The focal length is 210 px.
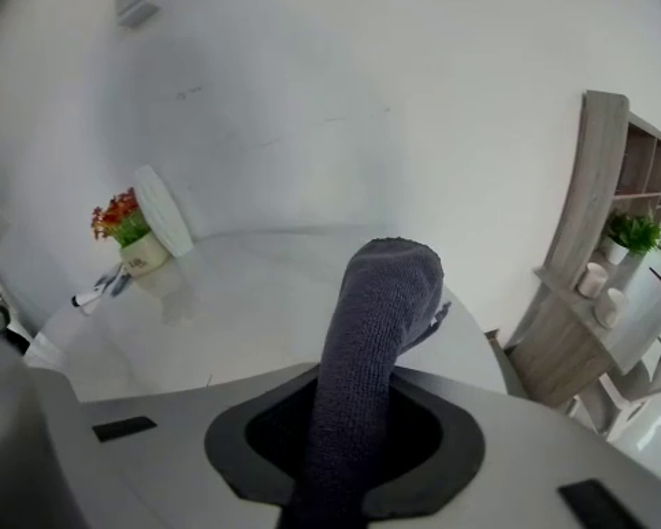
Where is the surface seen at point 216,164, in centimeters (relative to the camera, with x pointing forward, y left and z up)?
(38.9, 24.2, 20.9)

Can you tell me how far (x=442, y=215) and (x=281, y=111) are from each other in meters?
0.421

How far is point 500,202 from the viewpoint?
1.402 ft

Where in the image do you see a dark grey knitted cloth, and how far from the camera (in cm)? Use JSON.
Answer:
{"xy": [367, 358], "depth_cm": 7.8}

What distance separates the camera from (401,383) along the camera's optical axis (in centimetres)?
7.4

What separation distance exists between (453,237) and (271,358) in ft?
1.684

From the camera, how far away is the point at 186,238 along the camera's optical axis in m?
0.439

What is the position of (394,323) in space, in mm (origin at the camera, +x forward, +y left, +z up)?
(90, -29, -27)

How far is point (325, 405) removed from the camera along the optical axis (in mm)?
75

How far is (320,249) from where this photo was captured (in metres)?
0.337

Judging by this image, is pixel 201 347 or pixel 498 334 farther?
pixel 498 334

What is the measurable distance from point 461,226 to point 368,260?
1.604 ft

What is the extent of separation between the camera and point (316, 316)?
22.8 cm

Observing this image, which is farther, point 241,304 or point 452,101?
point 452,101

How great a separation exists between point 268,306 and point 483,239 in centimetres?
57.6

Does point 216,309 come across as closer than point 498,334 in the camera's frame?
Yes

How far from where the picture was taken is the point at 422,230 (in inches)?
18.92

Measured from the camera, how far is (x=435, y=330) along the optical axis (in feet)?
0.583
